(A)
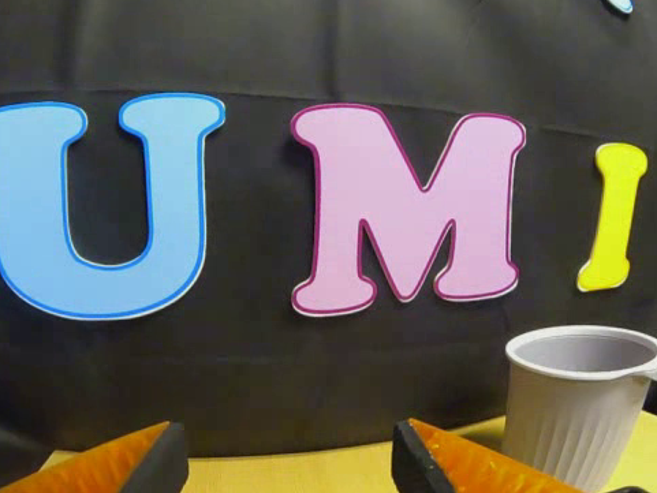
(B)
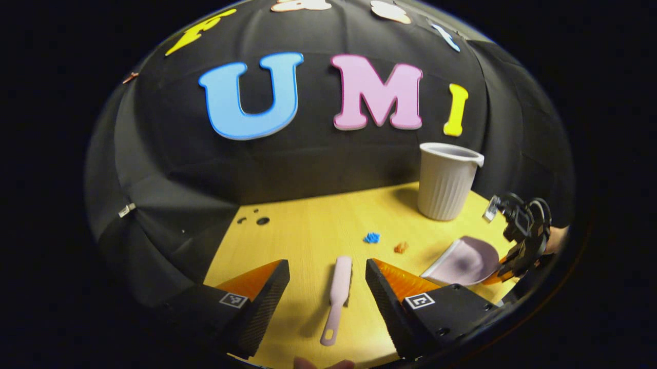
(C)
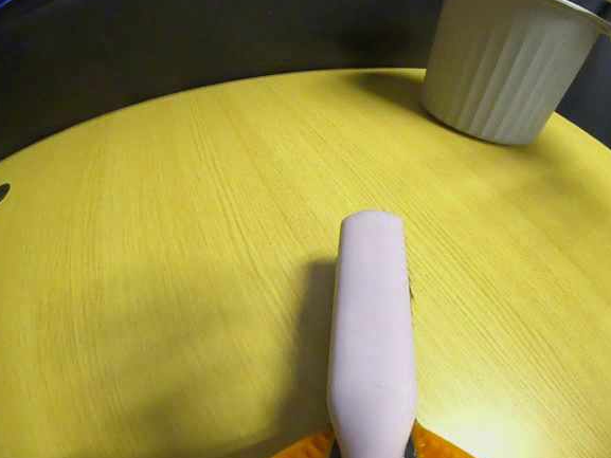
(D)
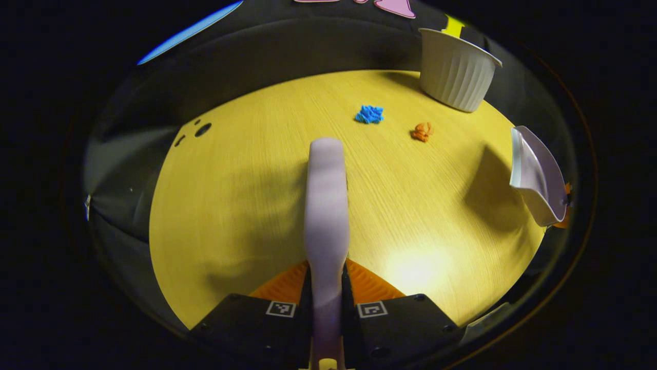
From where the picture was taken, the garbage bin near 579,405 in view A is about 0.401 m away.
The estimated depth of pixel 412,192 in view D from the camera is 0.179 m.
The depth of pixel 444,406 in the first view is 0.623 m.
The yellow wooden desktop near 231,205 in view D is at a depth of 0.190 m.
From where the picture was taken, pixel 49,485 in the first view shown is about 0.079 m away.
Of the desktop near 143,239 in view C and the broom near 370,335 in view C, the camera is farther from the desktop.
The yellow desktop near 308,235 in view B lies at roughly 0.448 m from the camera.
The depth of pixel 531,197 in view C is 0.302 m.
